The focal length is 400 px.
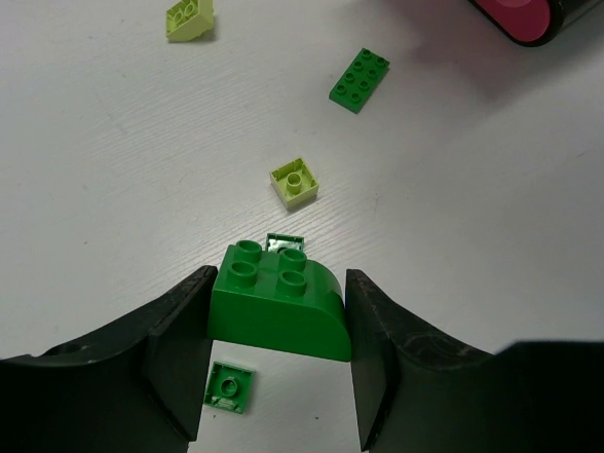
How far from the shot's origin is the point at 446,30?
422mm

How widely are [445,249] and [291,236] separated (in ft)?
0.450

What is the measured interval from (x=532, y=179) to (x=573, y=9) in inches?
6.16

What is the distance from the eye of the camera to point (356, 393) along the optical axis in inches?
4.59

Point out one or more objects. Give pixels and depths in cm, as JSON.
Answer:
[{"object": "curved-top brick", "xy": [274, 290], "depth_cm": 12.5}]

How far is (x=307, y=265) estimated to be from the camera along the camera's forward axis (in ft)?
0.482

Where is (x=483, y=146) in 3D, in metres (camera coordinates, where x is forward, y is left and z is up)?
(0.387, -0.173, 0.077)

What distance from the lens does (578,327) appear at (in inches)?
13.49

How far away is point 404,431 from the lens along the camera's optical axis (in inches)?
2.73

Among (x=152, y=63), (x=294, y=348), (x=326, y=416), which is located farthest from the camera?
(x=152, y=63)

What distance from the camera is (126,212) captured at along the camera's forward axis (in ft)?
1.174

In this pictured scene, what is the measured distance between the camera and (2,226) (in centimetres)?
35.1

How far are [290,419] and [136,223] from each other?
0.695 feet

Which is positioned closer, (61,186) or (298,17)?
(61,186)

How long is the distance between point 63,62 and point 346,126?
0.954 feet

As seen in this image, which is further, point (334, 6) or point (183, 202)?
point (334, 6)

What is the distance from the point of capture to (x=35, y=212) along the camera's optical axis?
0.355m

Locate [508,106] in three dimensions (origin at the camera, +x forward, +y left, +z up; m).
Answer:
(0.400, -0.205, 0.119)
